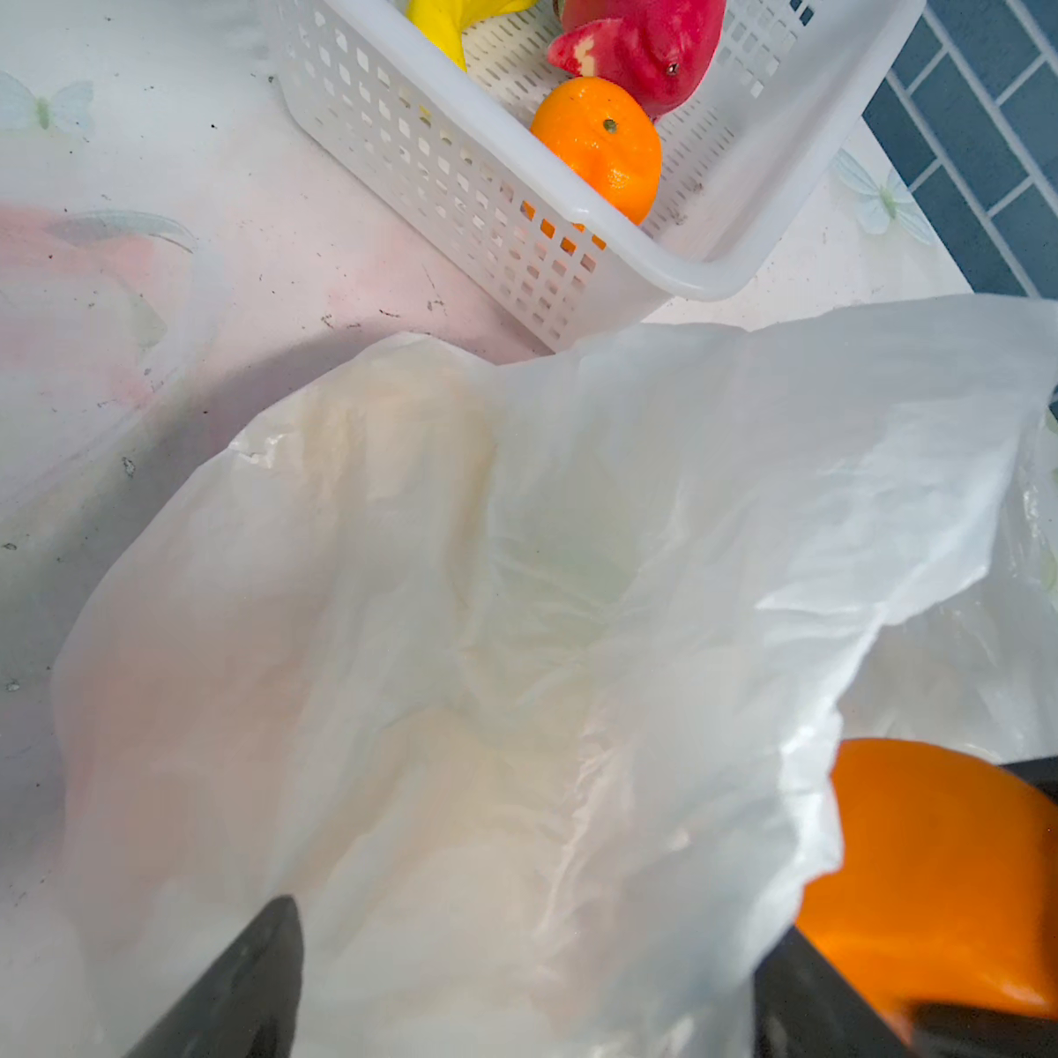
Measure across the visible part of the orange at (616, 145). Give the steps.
Physical size ≈ 6.5 cm
Edges: (555, 90), (658, 183)
Apparent size = sqrt((658 - 555)^2 + (183 - 90)^2) = 139 px
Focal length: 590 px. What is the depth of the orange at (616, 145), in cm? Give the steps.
Depth = focal length * physical size / apparent size = 590 * 6.5 / 139 = 27.6 cm
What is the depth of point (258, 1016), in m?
0.08
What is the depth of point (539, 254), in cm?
25.6
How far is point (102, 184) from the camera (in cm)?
26.4
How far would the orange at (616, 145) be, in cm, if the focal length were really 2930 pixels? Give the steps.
Depth = focal length * physical size / apparent size = 2930 * 6.5 / 139 = 137.0 cm
